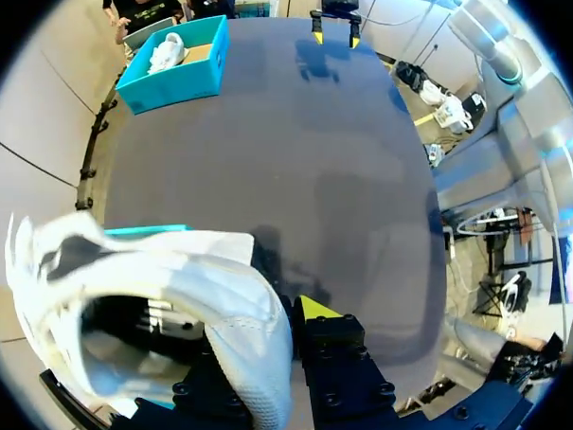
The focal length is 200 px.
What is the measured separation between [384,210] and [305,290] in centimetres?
27.3

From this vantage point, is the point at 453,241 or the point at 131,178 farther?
the point at 453,241

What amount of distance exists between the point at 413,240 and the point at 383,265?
0.121 m

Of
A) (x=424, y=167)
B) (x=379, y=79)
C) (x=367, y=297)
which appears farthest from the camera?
(x=379, y=79)

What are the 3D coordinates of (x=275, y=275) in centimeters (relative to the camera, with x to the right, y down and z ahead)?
(-2.4, 12.6, 40.6)

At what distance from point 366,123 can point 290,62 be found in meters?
0.343

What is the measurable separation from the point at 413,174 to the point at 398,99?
315 mm

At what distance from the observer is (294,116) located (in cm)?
49.2

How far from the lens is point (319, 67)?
554mm

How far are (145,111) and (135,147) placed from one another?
140 millimetres

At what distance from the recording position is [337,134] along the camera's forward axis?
49.3cm

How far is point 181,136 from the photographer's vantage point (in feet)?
1.479

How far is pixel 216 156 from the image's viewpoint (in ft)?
1.466

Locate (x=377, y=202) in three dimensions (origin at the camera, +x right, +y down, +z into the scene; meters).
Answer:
(0.227, -0.033, 0.464)

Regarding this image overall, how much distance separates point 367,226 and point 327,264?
13.5cm

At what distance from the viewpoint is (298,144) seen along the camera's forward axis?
1.556 ft

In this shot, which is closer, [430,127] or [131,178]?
[131,178]

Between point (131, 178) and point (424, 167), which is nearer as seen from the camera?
point (131, 178)

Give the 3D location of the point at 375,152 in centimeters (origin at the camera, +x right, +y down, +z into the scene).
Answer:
(24.4, -17.2, 49.5)

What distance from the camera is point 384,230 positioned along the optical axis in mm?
451

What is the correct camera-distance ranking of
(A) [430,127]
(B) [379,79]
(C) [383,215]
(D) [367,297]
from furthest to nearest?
(A) [430,127]
(B) [379,79]
(C) [383,215]
(D) [367,297]

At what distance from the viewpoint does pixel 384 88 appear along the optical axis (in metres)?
0.569

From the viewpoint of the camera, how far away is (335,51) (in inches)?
23.37
